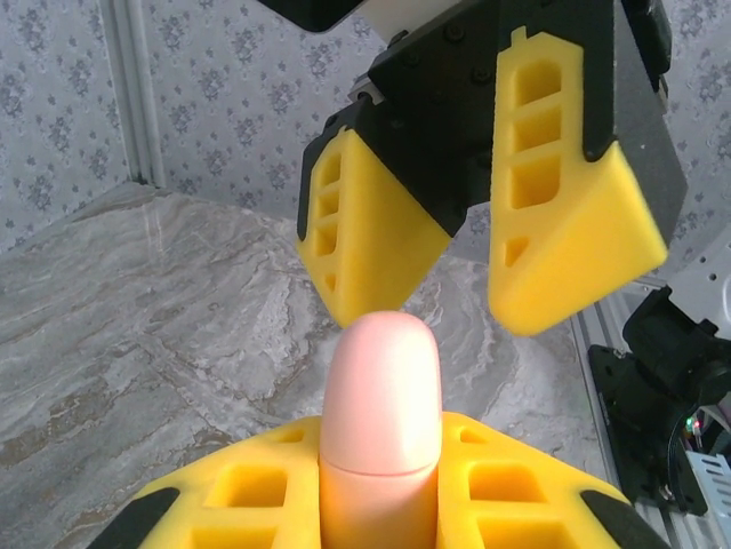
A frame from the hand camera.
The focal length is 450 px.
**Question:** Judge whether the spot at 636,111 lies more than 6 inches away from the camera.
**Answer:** no

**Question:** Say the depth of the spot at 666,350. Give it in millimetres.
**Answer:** 375 millimetres

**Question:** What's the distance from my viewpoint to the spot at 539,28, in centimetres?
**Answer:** 9.7 centimetres

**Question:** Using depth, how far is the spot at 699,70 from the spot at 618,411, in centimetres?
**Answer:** 43.2 centimetres

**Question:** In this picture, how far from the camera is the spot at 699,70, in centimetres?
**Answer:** 54.9 centimetres

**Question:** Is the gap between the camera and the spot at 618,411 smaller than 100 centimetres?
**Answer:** yes

